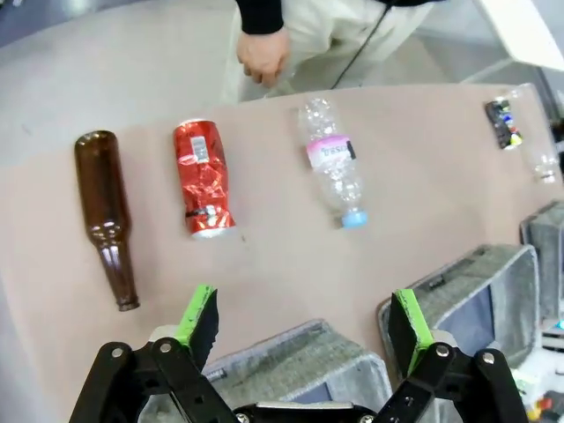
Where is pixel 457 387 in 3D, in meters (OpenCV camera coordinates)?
(0.058, 0.054, 0.088)

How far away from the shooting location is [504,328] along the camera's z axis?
17.55 inches

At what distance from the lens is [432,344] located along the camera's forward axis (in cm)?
9.9

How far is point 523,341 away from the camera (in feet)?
1.361

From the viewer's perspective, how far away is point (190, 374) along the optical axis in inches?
3.39

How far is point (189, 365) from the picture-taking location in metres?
0.090

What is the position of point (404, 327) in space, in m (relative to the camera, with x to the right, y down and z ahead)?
(0.047, 0.040, 0.118)

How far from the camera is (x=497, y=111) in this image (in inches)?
18.66

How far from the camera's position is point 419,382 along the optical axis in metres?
0.083

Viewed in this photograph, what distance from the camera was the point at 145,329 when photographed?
1.046ft

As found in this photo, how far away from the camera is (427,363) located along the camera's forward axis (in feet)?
0.297
